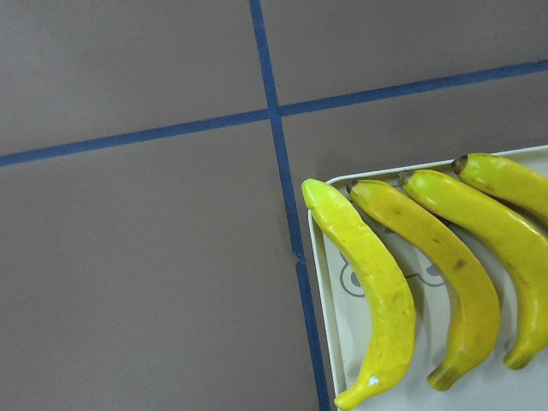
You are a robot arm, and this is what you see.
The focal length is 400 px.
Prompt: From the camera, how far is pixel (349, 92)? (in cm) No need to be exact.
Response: Roughly 36 centimetres.

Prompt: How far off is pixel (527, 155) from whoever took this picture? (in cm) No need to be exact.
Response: Roughly 35 centimetres.

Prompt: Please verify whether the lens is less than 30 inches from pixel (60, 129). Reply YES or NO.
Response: YES.

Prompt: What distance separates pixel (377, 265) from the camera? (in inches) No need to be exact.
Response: Roughly 13 inches.

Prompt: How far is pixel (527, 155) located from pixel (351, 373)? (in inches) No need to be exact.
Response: Roughly 10 inches.

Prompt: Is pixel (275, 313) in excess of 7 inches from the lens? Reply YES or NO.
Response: YES.

